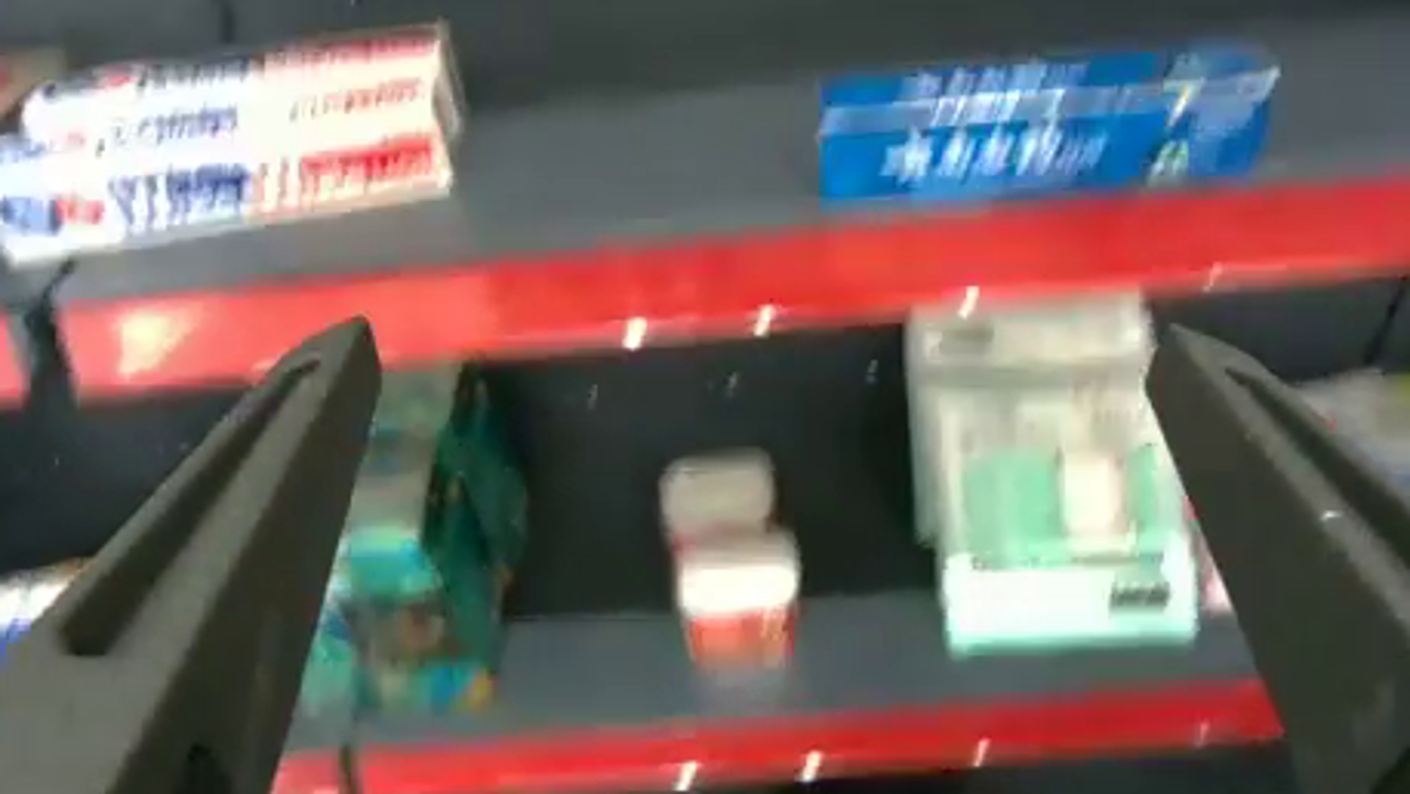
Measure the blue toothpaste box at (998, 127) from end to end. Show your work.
Actual span ≈ 17.7 cm
Endpoints: (820, 139), (1265, 110)
Apparent span = sqrt((1265 - 820)^2 + (139 - 110)^2) = 446 px
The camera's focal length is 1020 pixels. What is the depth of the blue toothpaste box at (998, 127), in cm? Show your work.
Depth = focal length * actual span / apparent span = 1020 * 17.7 / 446 = 40.5 cm
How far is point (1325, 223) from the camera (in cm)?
42.1
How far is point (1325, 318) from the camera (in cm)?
87.6
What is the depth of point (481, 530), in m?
0.747
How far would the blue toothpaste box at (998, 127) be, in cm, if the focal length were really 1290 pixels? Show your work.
Depth = focal length * actual span / apparent span = 1290 * 17.7 / 446 = 51.2 cm
